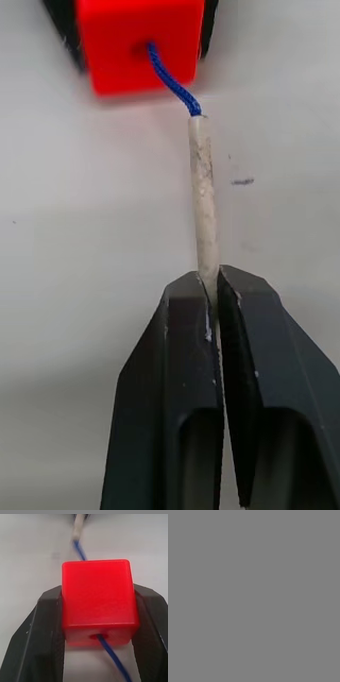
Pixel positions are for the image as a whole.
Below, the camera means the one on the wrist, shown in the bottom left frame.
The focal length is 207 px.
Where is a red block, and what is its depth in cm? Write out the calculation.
Pixel: (99, 600)
Edges: (98, 560), (101, 633)
Size in the image = sqrt((101 - 98)^2 + (633 - 560)^2) = 73 px
True size: about 3.0 cm
Depth = focal length * true size / size in the image = 207 * 3.0 / 73 = 8.5 cm
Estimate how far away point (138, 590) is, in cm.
8.3
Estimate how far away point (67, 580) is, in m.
0.086
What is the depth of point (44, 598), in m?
0.079
